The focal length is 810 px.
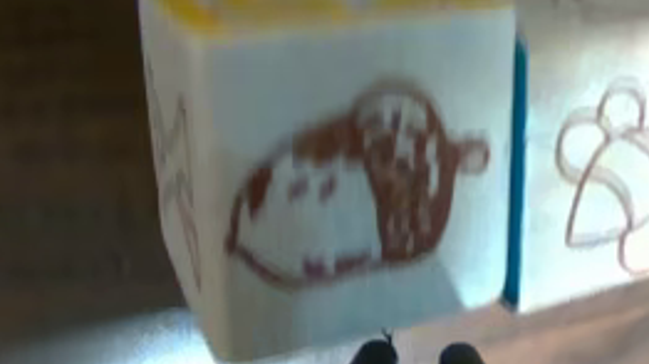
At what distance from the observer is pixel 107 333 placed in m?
0.100

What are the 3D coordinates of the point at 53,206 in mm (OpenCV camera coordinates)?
(-29, 2, 93)

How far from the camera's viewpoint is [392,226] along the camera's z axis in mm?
70

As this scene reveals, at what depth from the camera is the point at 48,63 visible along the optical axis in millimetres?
87

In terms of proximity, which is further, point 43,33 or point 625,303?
point 625,303

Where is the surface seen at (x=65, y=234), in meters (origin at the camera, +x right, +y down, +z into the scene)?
(-0.028, 0.005, 0.094)

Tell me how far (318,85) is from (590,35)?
2.6cm

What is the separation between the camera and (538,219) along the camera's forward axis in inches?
2.96

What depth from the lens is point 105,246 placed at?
0.096m

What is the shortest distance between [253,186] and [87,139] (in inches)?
1.31

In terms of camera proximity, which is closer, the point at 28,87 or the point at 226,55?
the point at 226,55

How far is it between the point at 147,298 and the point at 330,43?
0.050 m

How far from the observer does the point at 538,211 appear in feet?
0.246

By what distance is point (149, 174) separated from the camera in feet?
0.312

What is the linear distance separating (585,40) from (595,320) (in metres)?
0.072

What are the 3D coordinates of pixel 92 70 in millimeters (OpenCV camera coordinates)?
(-25, -12, 89)

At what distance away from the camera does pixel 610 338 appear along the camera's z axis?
0.133 meters

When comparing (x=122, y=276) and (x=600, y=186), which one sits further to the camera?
(x=122, y=276)

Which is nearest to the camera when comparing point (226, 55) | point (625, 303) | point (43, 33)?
point (226, 55)

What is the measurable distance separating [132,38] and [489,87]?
0.135 feet

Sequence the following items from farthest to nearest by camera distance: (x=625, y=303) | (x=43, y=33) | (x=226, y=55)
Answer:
1. (x=625, y=303)
2. (x=43, y=33)
3. (x=226, y=55)

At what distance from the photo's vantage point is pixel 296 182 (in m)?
0.066
